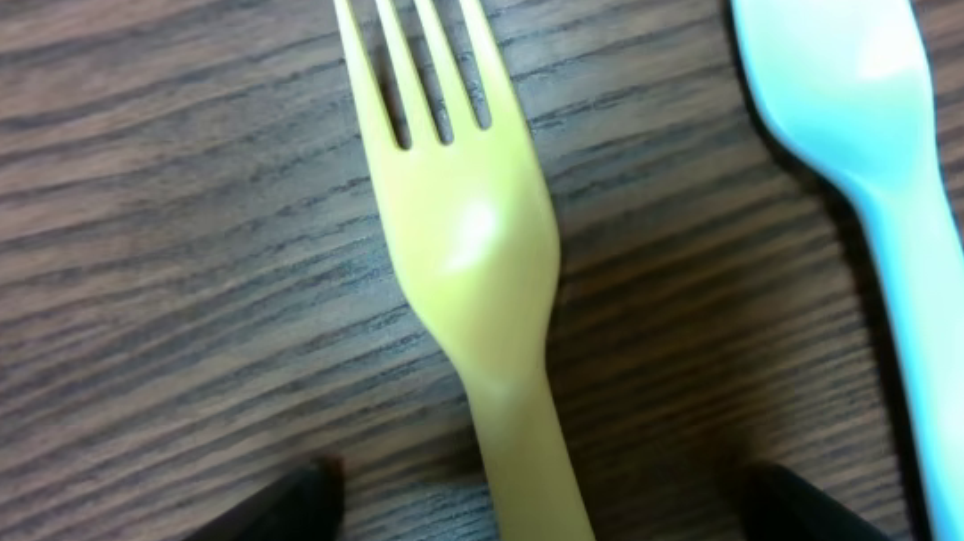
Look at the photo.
From the camera's view, is the claim 'the pale blue fork at (877, 132) is not right of the yellow fork at (483, 273)' mistaken?
(A) yes
(B) no
A
Which is nearer the right edge of the frame, the yellow fork at (483, 273) or the pale blue fork at (877, 132)?
(A) the yellow fork
(B) the pale blue fork
B
